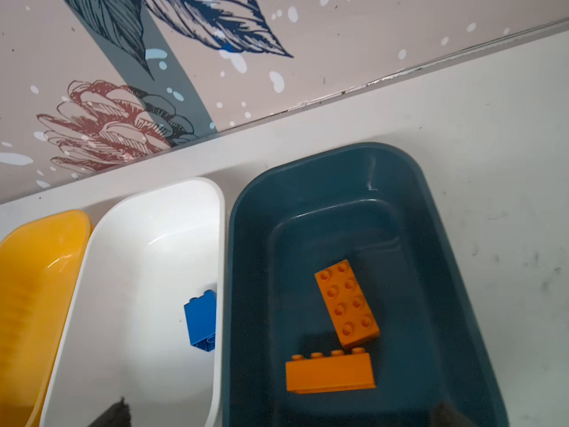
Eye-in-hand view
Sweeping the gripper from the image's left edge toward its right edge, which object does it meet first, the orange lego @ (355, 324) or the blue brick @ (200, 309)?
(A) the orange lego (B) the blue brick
B

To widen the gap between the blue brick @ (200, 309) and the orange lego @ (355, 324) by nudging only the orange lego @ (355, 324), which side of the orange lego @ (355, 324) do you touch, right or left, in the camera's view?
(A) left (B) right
A

